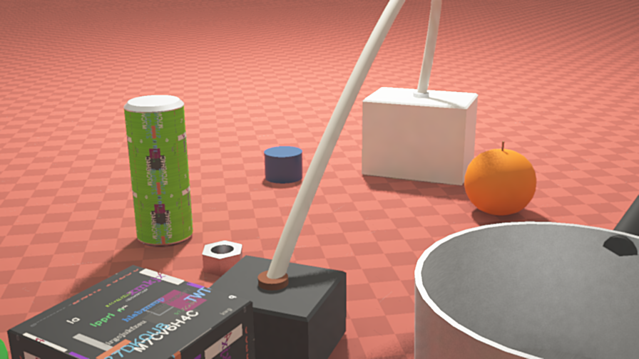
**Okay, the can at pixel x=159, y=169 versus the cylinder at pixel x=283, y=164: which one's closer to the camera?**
can

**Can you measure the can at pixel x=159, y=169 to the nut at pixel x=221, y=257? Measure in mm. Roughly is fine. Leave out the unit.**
101

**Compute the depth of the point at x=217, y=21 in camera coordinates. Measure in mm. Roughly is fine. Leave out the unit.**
2431

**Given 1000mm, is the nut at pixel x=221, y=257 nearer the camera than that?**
yes

